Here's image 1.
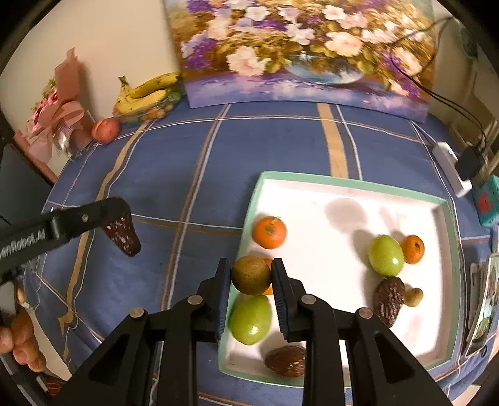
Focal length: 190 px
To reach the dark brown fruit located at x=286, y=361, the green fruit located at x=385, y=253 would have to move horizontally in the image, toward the left.
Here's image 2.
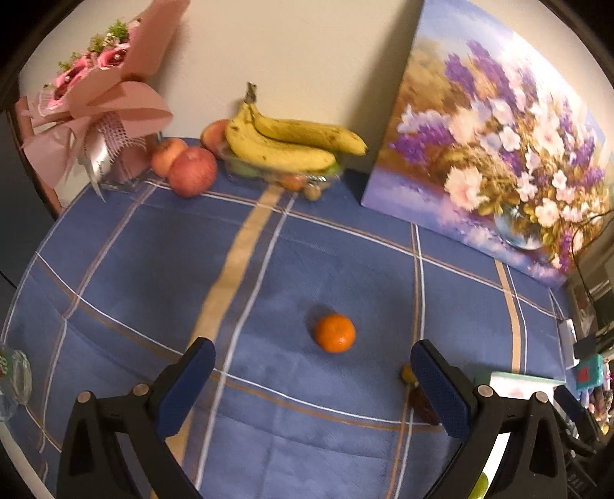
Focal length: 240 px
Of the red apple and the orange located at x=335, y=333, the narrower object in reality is the orange.
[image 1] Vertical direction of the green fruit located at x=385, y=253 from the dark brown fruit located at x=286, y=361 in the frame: up
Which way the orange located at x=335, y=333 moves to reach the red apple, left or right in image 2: left.
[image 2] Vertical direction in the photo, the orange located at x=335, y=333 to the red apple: up.
